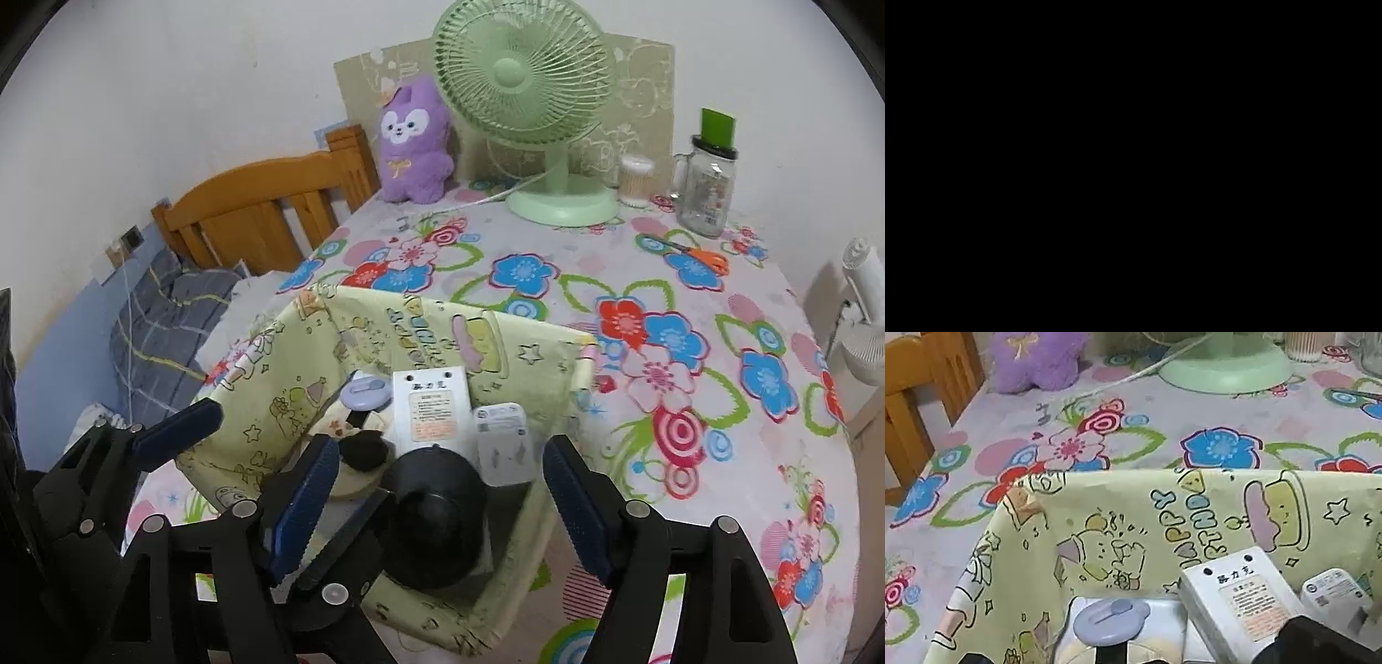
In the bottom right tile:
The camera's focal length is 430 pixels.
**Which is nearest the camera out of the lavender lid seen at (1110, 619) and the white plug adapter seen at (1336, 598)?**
The white plug adapter sits closer.

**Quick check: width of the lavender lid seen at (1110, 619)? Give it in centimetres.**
Best guess: 4.2 cm.

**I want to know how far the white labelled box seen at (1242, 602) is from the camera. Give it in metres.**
I'd say 0.189 m.

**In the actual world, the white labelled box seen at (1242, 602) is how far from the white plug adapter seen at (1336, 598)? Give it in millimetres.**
Looks like 44 mm.

